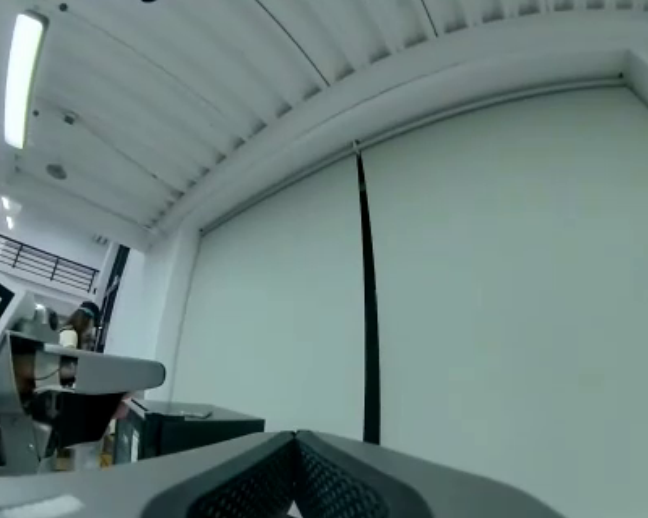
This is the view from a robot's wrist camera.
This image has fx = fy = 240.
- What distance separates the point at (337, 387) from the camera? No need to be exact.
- 96 centimeters
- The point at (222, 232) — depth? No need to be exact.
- 207 centimeters
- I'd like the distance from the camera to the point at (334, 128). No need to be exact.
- 145 centimeters
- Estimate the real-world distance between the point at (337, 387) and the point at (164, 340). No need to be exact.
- 161 centimeters
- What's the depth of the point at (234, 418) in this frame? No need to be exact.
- 61 centimeters
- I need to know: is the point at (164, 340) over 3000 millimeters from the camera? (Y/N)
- N
